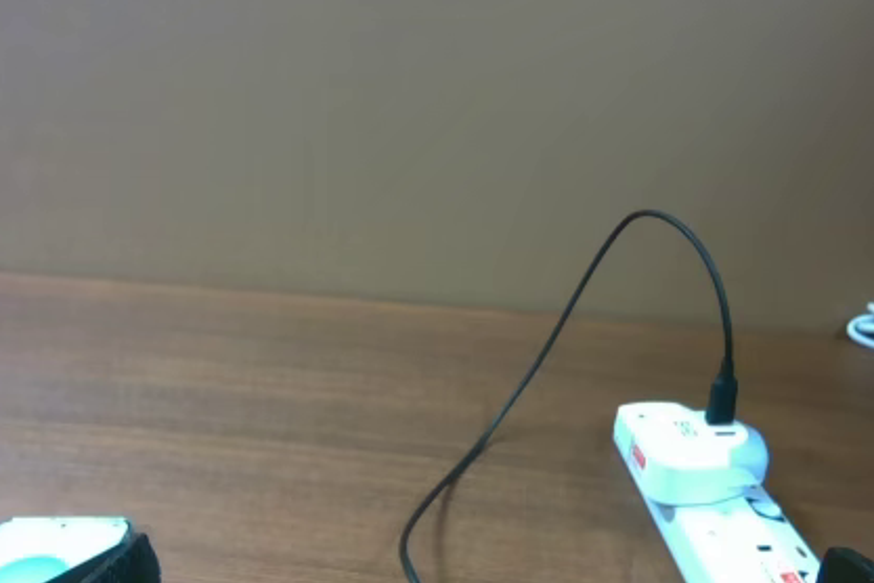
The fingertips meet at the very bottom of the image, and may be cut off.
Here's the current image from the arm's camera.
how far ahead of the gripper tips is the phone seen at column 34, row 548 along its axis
Around 7.1 in forward.
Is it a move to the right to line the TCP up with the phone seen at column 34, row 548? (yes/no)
no
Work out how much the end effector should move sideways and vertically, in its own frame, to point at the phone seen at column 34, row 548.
Move the gripper 8.7 in left and 6.4 in down.
